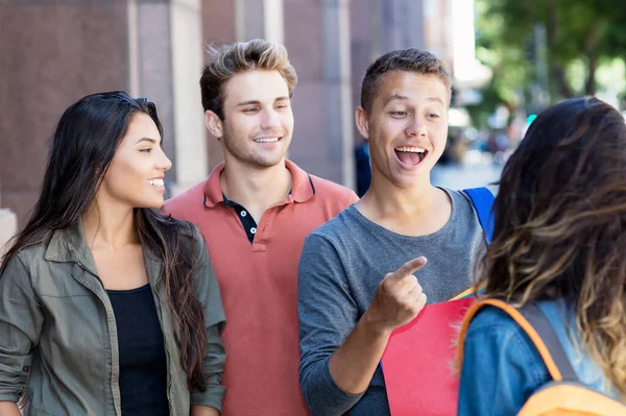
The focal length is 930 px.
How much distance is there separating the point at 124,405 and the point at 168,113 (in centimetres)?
378

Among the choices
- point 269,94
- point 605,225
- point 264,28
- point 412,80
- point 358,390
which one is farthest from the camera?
point 264,28

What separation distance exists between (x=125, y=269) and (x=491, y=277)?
5.57ft

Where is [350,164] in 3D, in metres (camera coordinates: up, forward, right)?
(0.70, 14.82, 0.59)

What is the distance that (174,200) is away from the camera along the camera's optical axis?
3.99 m

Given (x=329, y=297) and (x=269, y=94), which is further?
(x=269, y=94)

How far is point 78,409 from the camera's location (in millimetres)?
3137

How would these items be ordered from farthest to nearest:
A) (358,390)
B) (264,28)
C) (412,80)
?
(264,28), (412,80), (358,390)

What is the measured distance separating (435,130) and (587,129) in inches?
48.5

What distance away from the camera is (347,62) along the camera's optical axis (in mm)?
15289

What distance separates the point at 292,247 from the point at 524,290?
1797 millimetres

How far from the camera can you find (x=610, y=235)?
6.63 ft

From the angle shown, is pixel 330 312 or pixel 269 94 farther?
pixel 269 94

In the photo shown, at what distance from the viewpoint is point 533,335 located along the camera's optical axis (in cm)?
191

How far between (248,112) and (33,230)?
109cm

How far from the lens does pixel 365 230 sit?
10.2 feet

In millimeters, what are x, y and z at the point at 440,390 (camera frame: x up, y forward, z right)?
(-557, 2834, 390)

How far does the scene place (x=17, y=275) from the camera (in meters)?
3.23

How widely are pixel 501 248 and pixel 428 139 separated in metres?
1.19

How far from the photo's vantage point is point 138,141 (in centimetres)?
343

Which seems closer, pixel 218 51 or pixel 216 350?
pixel 216 350

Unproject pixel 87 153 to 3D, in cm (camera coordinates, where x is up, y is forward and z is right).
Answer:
(20, 337, -82)

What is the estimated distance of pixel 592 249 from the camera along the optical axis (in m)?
2.01
